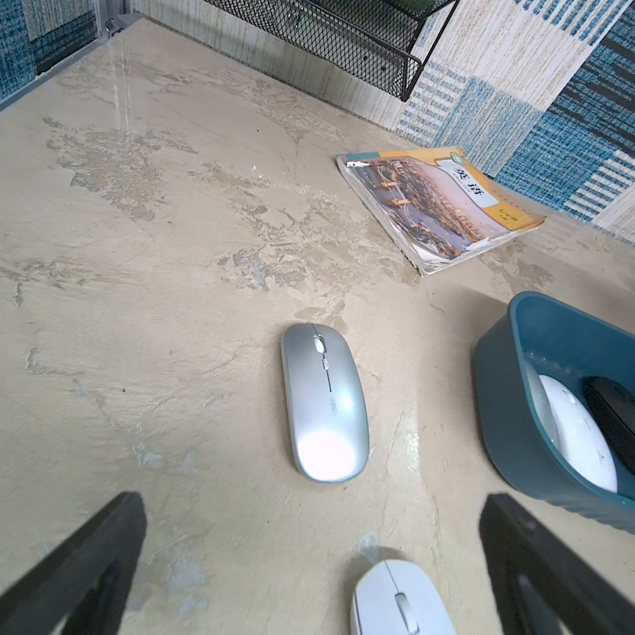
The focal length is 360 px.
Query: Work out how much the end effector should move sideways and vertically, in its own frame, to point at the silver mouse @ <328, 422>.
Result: 0.7 cm right, then 7.8 cm down
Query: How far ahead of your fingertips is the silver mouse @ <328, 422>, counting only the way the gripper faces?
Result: 11.2 cm
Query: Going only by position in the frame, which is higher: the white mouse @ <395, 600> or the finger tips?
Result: the finger tips
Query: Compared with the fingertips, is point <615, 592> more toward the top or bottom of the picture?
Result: bottom
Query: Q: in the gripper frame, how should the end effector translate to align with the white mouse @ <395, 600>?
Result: 4.1 cm right, then 12.8 cm down
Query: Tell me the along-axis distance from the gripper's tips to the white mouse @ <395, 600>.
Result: 4.1 cm
